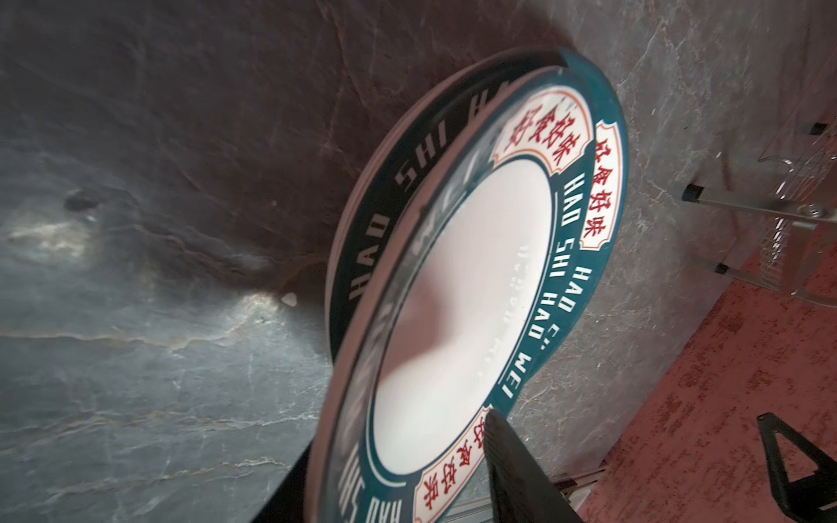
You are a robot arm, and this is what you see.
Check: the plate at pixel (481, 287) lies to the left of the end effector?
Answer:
no
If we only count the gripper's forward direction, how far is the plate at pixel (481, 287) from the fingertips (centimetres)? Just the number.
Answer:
5.5
